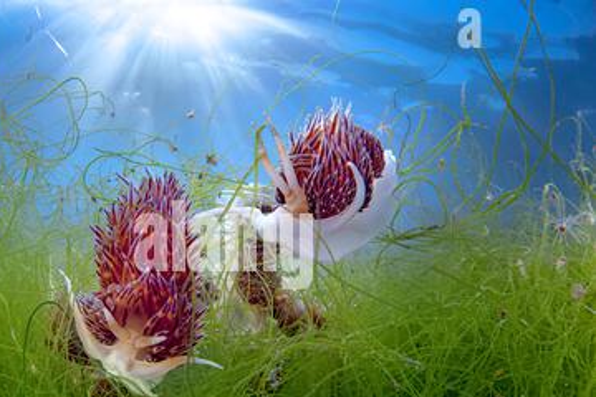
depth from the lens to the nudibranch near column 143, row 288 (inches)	5
